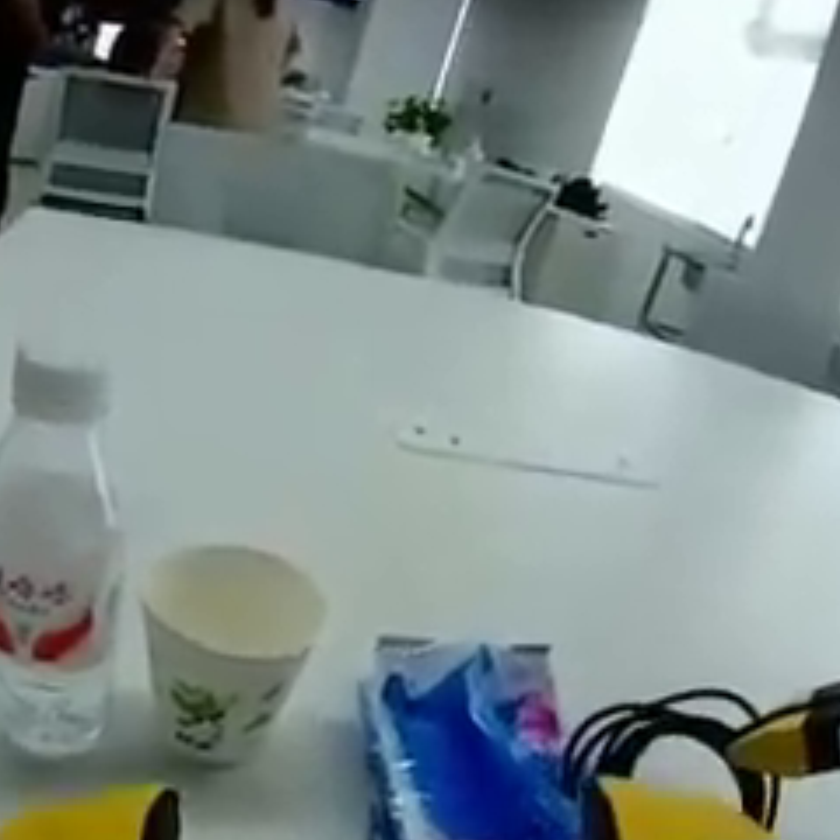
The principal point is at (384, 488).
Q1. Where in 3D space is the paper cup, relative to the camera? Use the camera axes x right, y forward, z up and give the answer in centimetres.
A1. (-6.4, 30.5, -6.1)

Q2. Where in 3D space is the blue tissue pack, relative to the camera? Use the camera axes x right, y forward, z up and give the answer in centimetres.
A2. (3.7, 27.4, -14.4)

